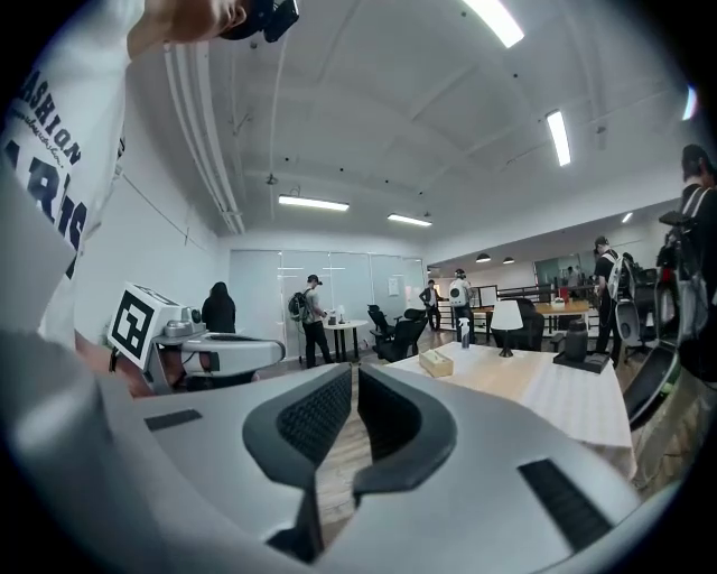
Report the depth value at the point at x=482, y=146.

2.20 metres

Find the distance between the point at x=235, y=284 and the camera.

3.05 metres

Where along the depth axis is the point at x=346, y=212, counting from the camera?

4.28 metres

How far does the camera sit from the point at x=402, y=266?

4.85 metres

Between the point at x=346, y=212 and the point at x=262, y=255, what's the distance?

2.35 metres

